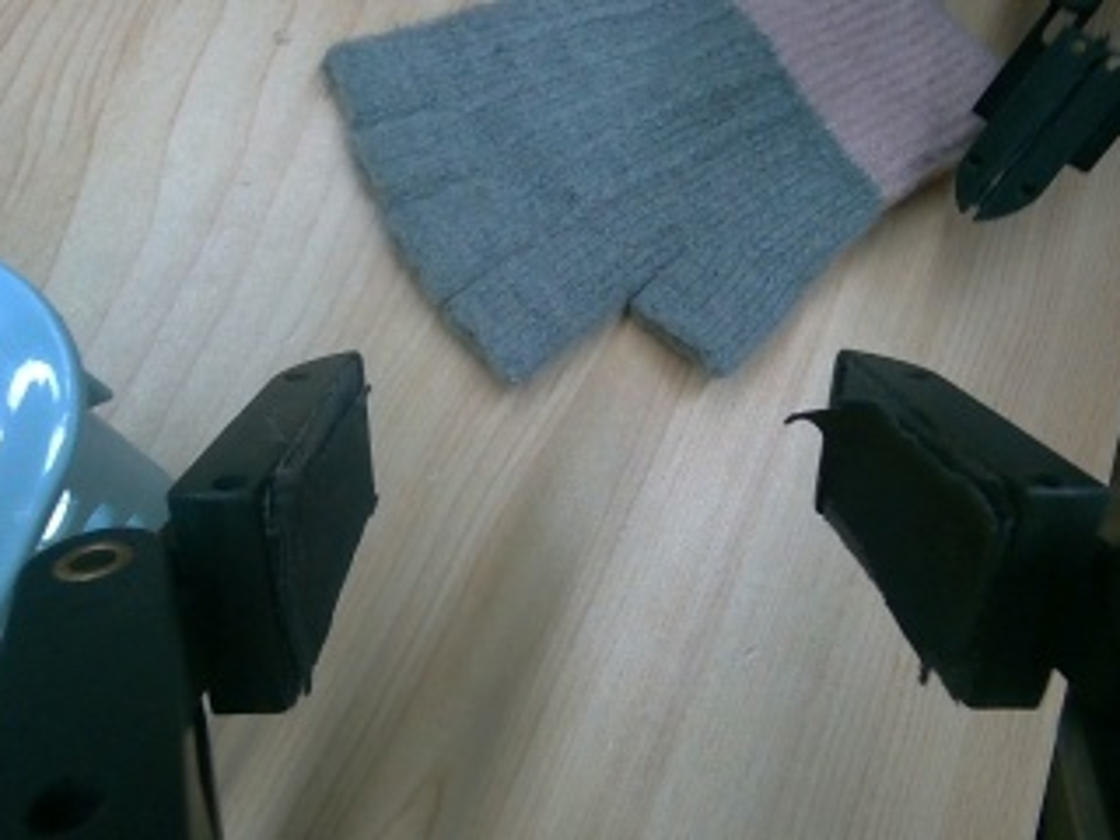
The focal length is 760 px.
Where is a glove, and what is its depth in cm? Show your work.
Location: (628, 159)
Opposite edges: (369, 192), (911, 192)
Span in pixels = 911 - 369 = 542 px
Physical span: about 13.6 cm
Depth = focal length * physical span / span in pixels = 760 * 13.6 / 542 = 19.1 cm
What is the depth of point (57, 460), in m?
0.07
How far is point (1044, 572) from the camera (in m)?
0.07
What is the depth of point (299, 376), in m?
0.10
